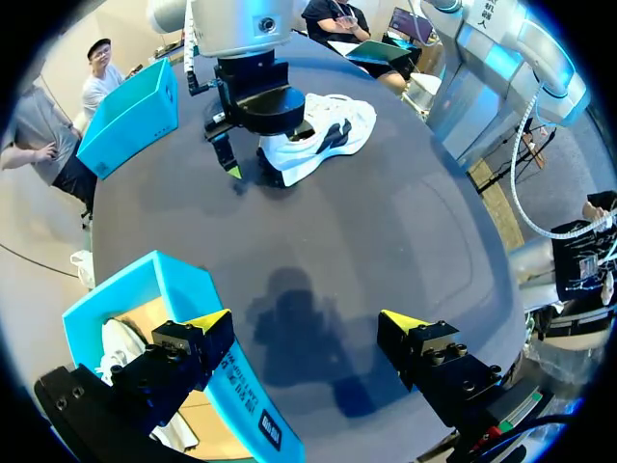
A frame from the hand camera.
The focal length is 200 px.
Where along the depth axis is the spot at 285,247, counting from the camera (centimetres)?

32.8 centimetres

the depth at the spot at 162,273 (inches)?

6.6 inches

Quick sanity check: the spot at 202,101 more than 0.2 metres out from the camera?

yes

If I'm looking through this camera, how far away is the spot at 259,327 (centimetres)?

28.7 centimetres

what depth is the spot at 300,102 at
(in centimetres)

17.4 centimetres

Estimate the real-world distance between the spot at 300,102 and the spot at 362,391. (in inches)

16.3 inches

